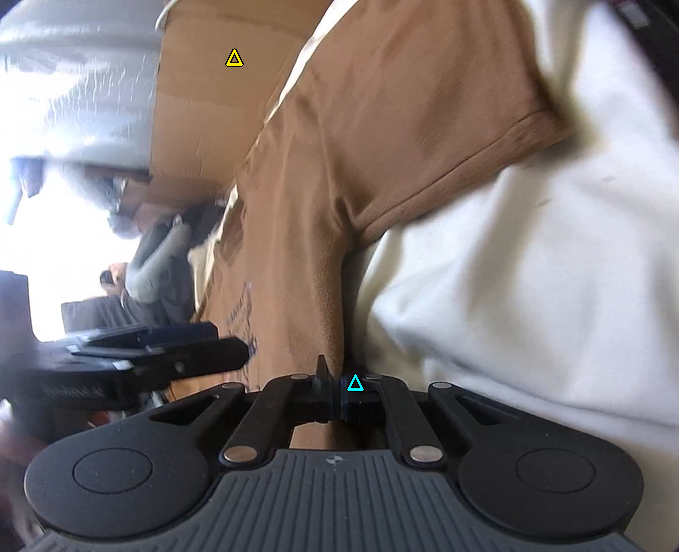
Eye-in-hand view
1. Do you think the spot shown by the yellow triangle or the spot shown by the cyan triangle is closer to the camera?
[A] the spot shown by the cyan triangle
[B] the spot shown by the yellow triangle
A
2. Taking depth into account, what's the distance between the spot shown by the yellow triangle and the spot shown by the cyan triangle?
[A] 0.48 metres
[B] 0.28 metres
A
